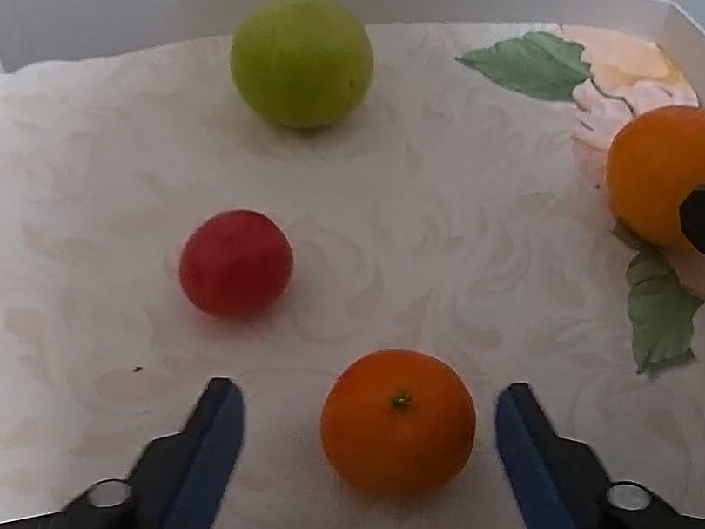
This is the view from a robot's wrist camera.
the tangerine near (397, 415) width across (metres): 0.035
the red fruit near (237, 261) distance from the tangerine near (397, 415) (metres): 0.061
the red fruit near (237, 261) vs the green apple near (299, 57) farther: green apple
the red fruit near (237, 261) breadth (metres): 0.032
